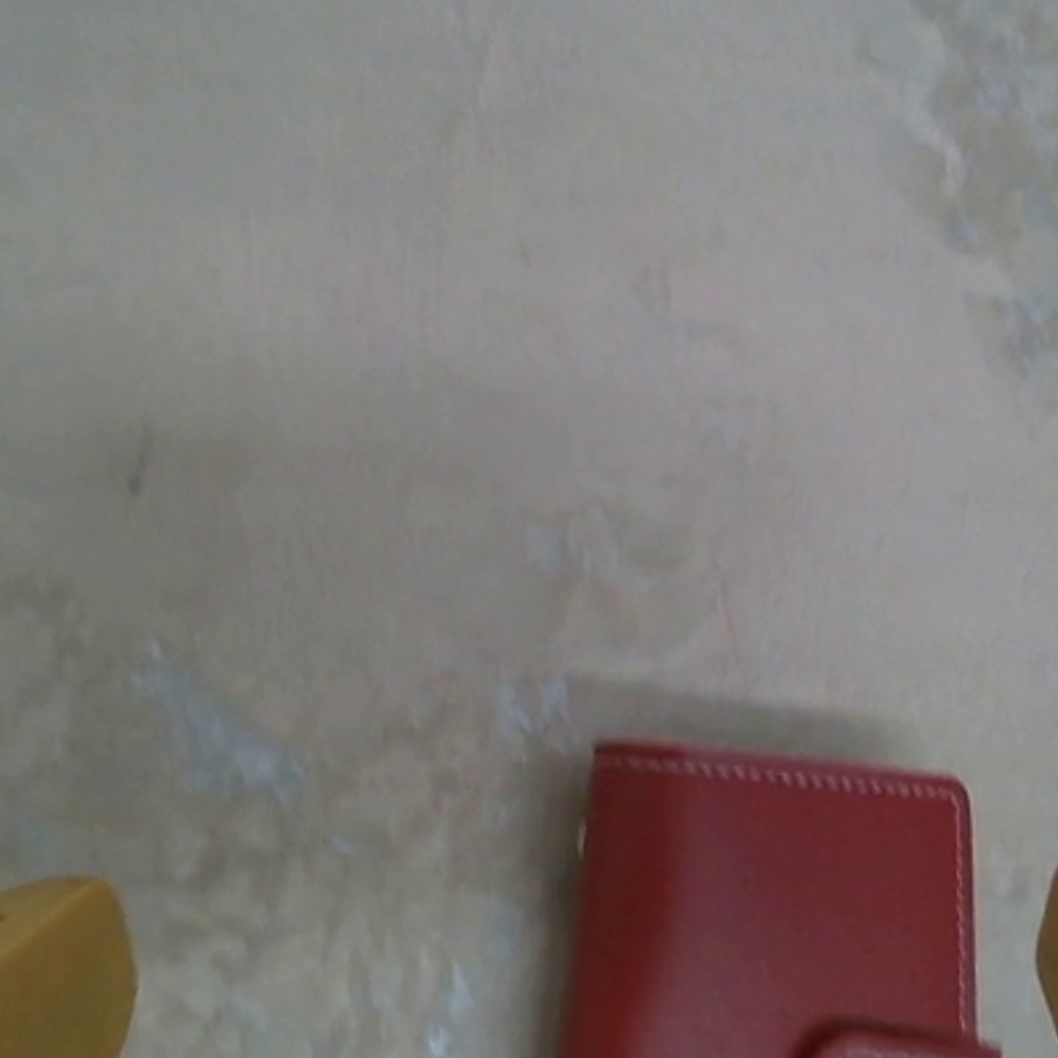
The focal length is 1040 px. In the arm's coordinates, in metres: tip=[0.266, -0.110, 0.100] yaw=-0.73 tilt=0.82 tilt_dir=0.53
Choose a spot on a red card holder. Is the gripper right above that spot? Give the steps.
Red card holder: at (768, 990)
Going straight down, the gripper lands at: (409, 888)
Gap right in the picture ≈ 0.054 m
Gap up in the picture ≈ -0.015 m
Picture right, in the arm's axes = (cos(yaw), sin(yaw)) = (cos(-0.73), sin(-0.73)) = (0.745, -0.667)
Picture up, in the arm's axes = (-sin(yaw), cos(yaw)) = (0.667, 0.745)
Move = gap right × picture right + gap up × picture up = 0.054 × (0.745, -0.667) + (-0.015) × (0.667, 0.745) = (0.030, -0.047) m
New position = tip + move = (0.266, -0.110) + (0.030, -0.047) = (0.296, -0.157) m
Length of the move = √(0.030² + (-0.047)²) = 0.056 m
Lined up (within 0.02 m)? 0.056 ≥ 0.02, so no
